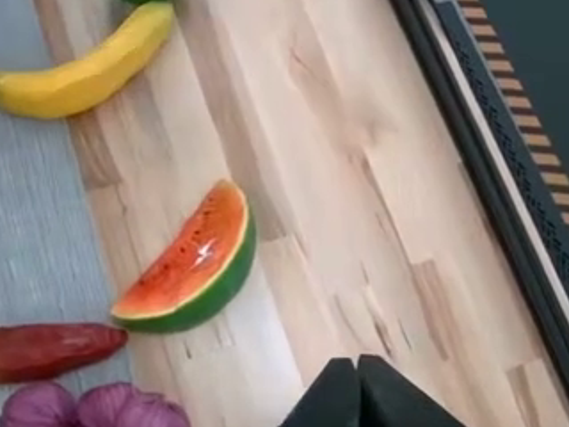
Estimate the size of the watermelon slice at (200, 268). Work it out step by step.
Physical span ≈ 12.6 cm
Edges: (148, 331), (250, 210)
Apparent span = √((250 - 148)² + (331 - 210)²) = 158 px
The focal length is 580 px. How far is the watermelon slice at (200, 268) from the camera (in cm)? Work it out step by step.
Distance from the camera = focal length × physical span / apparent span = 580 × 12.6 / 158 = 46.3 cm
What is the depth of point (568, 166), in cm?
161.6
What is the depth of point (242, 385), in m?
0.47
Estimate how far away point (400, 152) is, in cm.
56.0
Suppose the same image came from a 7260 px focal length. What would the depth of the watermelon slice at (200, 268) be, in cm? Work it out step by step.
Distance from the camera = focal length × physical span / apparent span = 7260 × 12.6 / 158 = 579.0 cm
